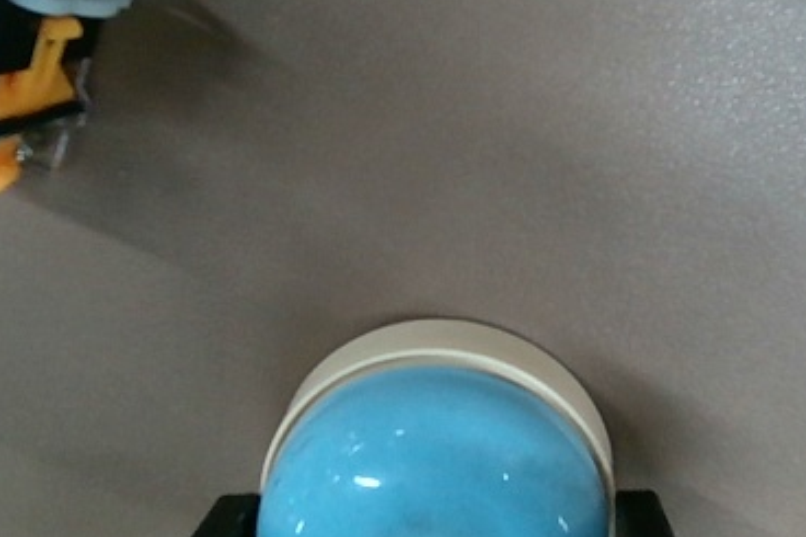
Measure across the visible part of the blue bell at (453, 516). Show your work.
Actual size ~ 5.7 cm
Opposite edges: (259, 516), (614, 516)
Apparent size = 614 - 259 = 355 px
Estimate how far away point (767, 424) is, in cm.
15.6
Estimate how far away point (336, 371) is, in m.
0.147
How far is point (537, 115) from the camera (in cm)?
14.5
